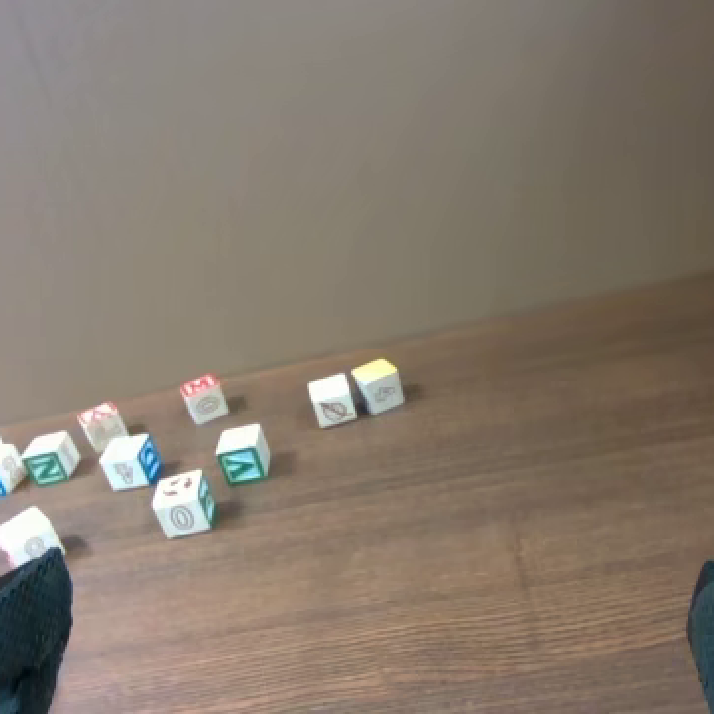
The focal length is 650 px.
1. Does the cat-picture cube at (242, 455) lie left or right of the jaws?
The lateral correction needed for the cat-picture cube at (242, 455) is to the left.
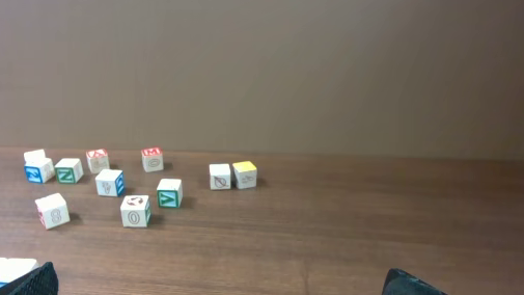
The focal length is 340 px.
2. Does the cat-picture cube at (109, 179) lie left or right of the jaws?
The lateral correction needed for the cat-picture cube at (109, 179) is to the left.
